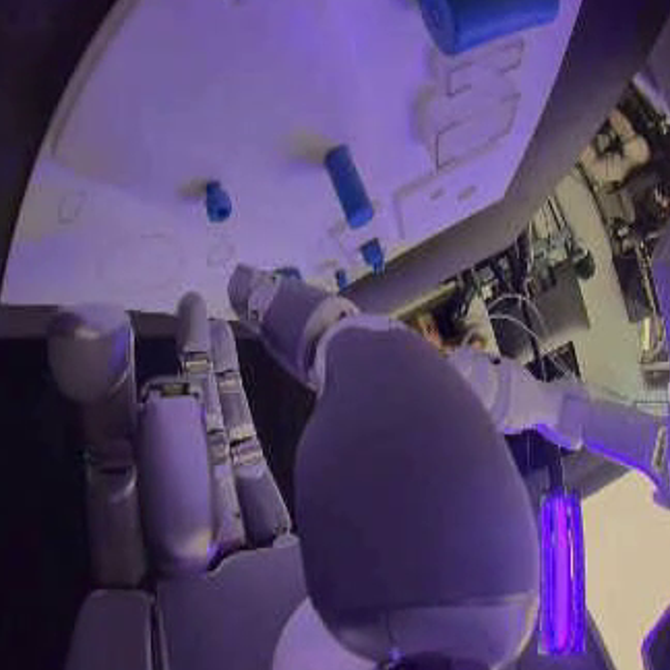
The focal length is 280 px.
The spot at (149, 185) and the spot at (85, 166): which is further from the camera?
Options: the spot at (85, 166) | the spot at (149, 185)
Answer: the spot at (149, 185)
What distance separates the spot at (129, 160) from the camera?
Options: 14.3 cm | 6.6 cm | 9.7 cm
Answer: 9.7 cm
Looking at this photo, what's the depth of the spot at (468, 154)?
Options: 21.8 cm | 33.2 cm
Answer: 21.8 cm
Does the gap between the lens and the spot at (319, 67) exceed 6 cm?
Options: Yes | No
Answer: Yes
